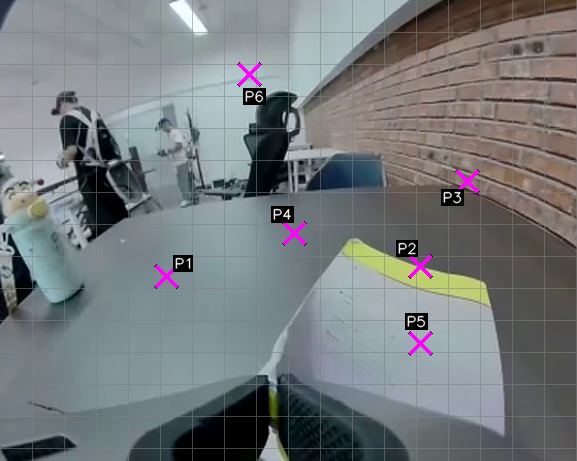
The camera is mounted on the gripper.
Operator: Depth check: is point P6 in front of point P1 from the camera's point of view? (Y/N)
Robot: N
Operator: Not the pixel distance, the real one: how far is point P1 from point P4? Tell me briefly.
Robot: My estimate is 241 mm.
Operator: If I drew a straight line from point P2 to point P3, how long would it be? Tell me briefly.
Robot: Somewhere around 617 mm.
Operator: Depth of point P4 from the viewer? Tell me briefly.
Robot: Roughly 434 mm from the viewpoint.
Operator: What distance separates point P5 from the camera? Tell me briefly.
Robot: The depth is 178 mm.
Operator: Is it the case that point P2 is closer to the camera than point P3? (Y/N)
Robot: Y
